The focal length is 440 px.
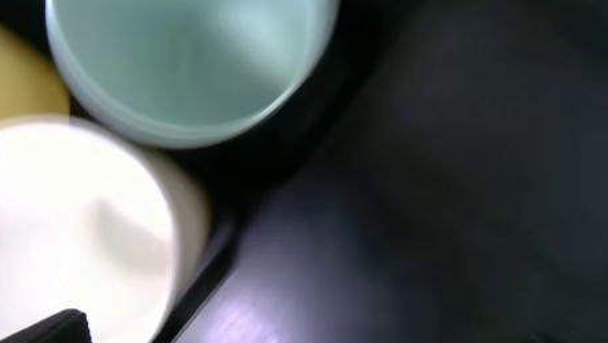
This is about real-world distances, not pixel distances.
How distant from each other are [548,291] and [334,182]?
0.117 metres

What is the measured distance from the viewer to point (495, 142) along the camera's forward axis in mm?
206

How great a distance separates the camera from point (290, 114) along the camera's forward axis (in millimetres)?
206

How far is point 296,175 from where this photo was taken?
8.04 inches

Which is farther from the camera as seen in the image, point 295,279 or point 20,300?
point 295,279

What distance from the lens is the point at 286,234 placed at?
0.207m

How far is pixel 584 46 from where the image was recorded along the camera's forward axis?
0.671ft

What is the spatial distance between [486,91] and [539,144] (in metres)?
0.036

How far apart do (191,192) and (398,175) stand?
9.7 cm

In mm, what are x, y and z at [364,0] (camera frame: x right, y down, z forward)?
(28, -79, 205)

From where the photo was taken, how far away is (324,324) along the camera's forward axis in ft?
0.682

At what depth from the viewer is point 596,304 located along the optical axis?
0.683ft

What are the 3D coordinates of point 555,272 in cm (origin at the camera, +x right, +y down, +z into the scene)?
(12.1, 4.9, 20.8)

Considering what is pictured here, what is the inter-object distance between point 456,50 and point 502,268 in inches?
4.16

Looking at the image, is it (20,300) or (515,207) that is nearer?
(20,300)

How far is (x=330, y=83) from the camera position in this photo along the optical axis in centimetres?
20.5
